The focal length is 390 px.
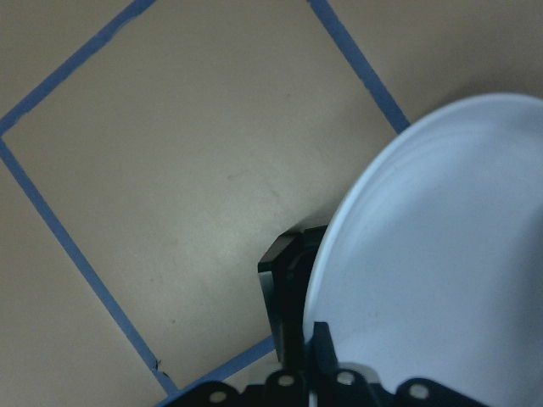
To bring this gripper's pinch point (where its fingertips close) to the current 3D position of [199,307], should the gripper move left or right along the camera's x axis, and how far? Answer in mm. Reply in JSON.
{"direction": "left", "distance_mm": 65}

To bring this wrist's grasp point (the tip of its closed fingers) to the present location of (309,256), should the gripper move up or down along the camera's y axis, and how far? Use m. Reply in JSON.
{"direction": "up", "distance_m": 0.029}

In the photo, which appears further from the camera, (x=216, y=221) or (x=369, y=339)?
(x=216, y=221)

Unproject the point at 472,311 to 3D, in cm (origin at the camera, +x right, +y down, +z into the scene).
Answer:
(10.7, 5.9, 21.2)

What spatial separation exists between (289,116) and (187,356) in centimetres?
18.5

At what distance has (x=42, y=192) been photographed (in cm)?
28.6

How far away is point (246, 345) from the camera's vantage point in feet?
0.906

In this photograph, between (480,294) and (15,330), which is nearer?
(480,294)

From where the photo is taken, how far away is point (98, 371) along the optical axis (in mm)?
298

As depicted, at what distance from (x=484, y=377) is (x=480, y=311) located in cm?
3.6

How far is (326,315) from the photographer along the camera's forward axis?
199mm

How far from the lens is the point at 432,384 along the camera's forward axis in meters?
0.106

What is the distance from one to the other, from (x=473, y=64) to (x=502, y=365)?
0.172 meters

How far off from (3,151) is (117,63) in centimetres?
11.0

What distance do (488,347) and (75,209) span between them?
0.918 feet

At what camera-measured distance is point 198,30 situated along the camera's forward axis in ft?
0.832

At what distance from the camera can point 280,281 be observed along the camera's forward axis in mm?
188

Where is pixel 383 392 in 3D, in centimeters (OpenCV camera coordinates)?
(3.1, 5.4, 11.2)

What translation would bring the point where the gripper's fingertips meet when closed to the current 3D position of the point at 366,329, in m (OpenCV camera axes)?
(0.036, 0.008, 0.045)

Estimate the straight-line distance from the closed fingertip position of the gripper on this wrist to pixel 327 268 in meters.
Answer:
0.047

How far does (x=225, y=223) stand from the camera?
26.7cm

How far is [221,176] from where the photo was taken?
0.263 m

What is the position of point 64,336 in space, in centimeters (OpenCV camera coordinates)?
(-16.1, 10.2, 29.9)

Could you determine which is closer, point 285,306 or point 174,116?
point 285,306

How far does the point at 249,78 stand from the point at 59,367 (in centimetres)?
26.2

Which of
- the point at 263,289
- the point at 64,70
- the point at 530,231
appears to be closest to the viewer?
the point at 263,289

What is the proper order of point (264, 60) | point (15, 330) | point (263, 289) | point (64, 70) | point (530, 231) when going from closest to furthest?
point (263, 289)
point (530, 231)
point (264, 60)
point (64, 70)
point (15, 330)
